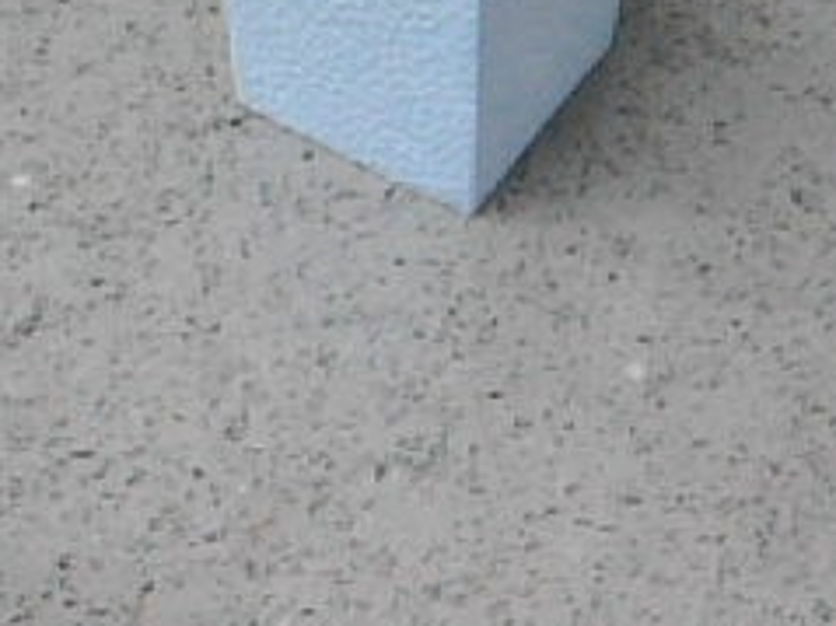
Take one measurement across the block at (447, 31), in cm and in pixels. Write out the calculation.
Actual size ≈ 8.1 cm
Opposite edges: (231, 56), (614, 13)
Size in the image = √((614 - 231)² + (56 - 13)²) = 385 px
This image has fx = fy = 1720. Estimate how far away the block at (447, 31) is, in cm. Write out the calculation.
Depth = focal length × actual size / size in the image = 1720 × 8.1 / 385 = 36.2 cm
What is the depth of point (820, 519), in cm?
31.9
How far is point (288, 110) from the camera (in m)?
0.362
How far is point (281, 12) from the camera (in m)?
0.339
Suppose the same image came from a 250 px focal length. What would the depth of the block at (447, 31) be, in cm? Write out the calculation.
Depth = focal length × actual size / size in the image = 250 × 8.1 / 385 = 5.3 cm
